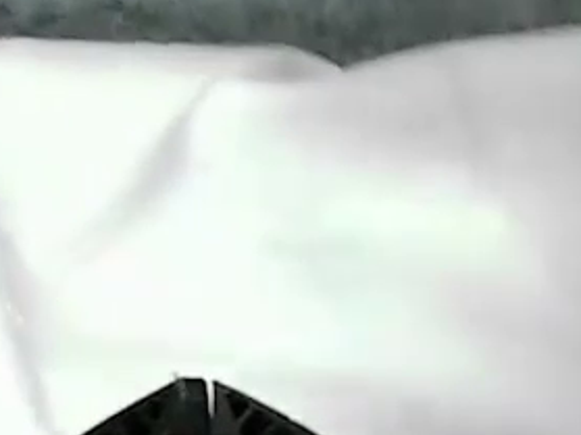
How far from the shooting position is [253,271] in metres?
0.19

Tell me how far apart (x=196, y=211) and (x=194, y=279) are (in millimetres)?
15

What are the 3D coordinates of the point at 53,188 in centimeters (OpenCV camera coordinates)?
(-4.7, -0.6, 18.4)

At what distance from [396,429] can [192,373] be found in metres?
0.05

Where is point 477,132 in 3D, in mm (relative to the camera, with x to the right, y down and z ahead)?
(36, -16, 185)

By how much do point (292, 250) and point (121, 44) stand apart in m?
0.05

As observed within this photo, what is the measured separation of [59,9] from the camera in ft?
0.57

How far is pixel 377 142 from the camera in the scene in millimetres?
185

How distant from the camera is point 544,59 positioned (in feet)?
0.59

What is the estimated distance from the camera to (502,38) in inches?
7.07

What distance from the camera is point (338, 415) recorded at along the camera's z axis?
203 mm

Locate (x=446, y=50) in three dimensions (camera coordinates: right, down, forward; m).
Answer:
(0.029, -0.031, 0.180)

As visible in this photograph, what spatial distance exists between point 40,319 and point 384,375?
73 millimetres

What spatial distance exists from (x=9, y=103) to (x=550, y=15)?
0.10 meters

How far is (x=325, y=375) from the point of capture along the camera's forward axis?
200mm

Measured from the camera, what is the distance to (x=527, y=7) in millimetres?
178

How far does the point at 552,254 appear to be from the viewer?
0.635ft

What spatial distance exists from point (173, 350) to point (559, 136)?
88 millimetres
